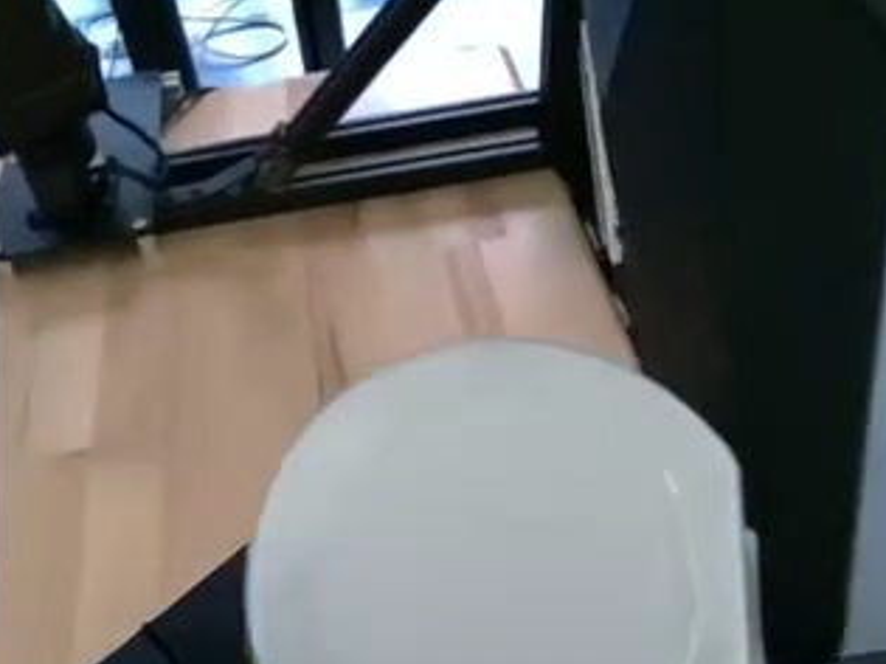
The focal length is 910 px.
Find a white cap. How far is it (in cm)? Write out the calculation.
Position in the image: (496, 586)
Edges: (249, 634), (748, 594)
Size in pixels = sqrt((748 - 249)^2 + (634 - 594)^2) = 501 px
Actual size ≈ 2.5 cm
Distance from the camera = focal length * actual size / size in pixels = 910 * 2.5 / 501 = 4.5 cm
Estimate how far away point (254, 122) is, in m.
0.738
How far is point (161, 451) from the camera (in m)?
0.546
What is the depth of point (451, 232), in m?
0.637
